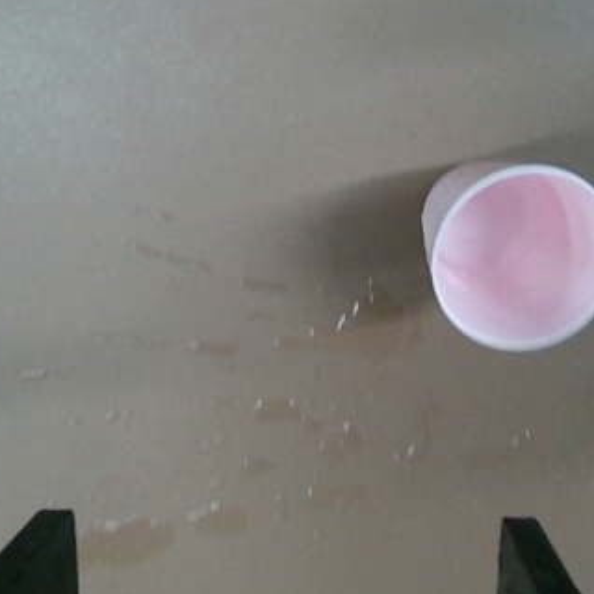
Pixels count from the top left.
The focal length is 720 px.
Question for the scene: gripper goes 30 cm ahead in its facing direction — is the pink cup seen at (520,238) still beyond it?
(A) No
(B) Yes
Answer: A
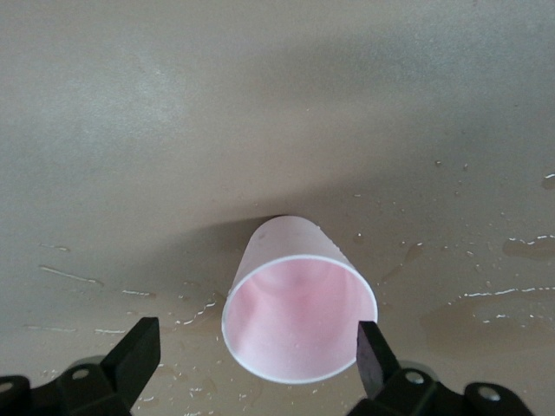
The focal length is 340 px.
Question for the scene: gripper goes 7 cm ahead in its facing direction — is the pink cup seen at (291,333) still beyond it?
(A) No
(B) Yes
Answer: A
